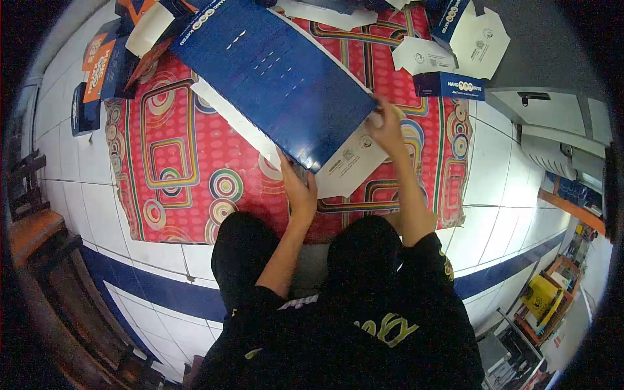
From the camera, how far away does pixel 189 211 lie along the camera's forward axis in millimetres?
458

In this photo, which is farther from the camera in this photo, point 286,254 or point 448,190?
point 448,190

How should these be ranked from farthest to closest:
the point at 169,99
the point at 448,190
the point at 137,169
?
the point at 448,190, the point at 137,169, the point at 169,99

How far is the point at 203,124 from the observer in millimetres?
402

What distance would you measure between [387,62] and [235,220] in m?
0.54

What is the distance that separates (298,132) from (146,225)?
20.82 inches

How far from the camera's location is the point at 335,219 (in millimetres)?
498

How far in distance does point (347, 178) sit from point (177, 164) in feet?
1.41

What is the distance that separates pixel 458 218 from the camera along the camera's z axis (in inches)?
20.37

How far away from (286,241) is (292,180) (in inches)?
4.78

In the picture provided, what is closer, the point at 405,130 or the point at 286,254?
the point at 286,254

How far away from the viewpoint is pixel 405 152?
346 mm

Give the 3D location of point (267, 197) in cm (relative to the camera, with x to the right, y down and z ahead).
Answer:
(-11.0, 0.9, 47.3)

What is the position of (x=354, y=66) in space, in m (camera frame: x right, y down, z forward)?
(0.097, -0.300, 0.398)

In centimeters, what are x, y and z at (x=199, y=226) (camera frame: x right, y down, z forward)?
(-30.3, 8.8, 46.8)

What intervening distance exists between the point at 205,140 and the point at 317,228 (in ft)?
1.15

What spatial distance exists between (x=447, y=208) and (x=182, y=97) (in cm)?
80.4

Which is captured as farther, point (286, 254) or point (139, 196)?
point (139, 196)

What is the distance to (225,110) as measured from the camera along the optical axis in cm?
39.9

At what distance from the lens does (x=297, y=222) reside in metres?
0.40

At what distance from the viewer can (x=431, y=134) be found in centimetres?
45.8

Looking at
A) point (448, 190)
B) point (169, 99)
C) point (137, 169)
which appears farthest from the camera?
point (448, 190)

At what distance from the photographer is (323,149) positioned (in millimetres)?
335
